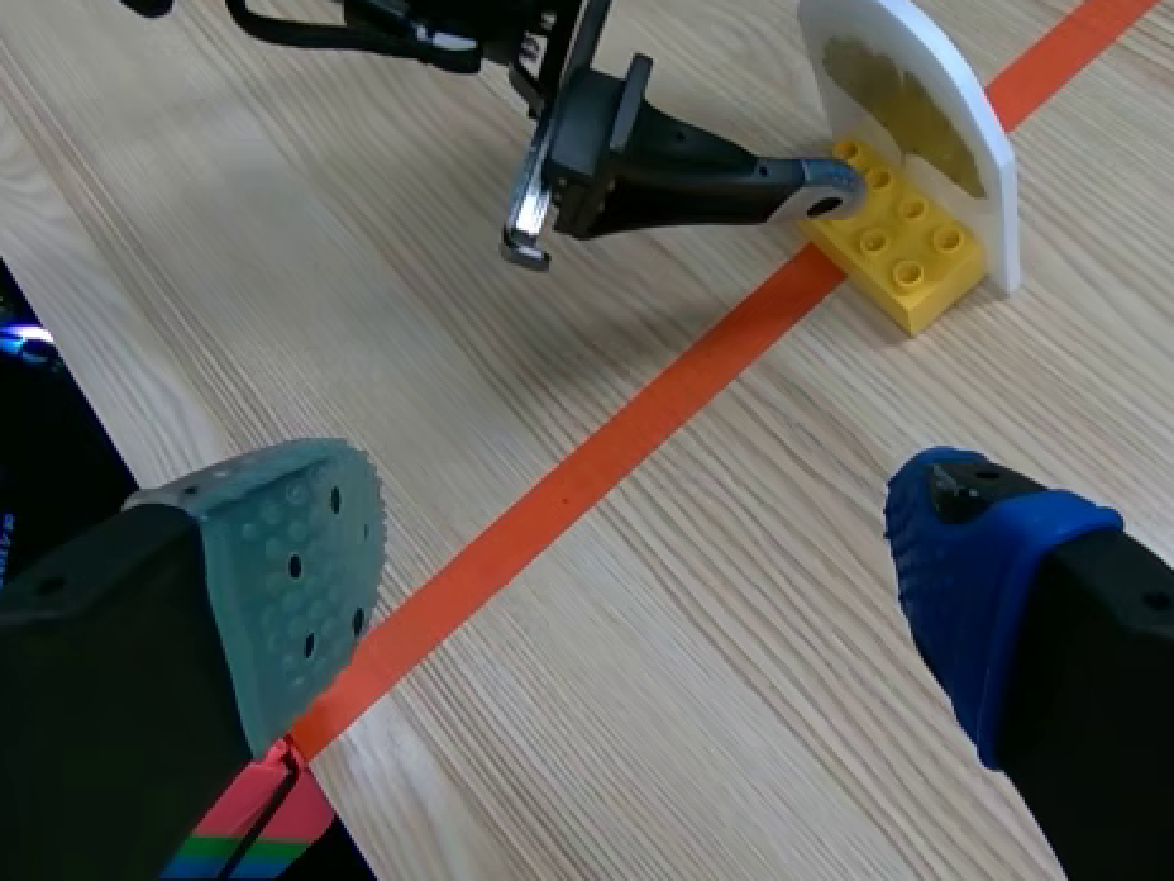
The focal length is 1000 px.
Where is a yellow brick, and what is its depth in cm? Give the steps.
Position in the image: (904, 249)
Opposite edges: (850, 280), (924, 197)
Size in pixels = √((924 − 850)² + (280 − 197)²) = 111 px
Physical size ≈ 3.5 cm
Depth = focal length × physical size / size in pixels = 1000 × 3.5 / 111 = 31.5 cm
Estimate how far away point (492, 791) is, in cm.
30.1
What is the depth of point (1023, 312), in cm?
31.9
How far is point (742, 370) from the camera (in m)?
0.333
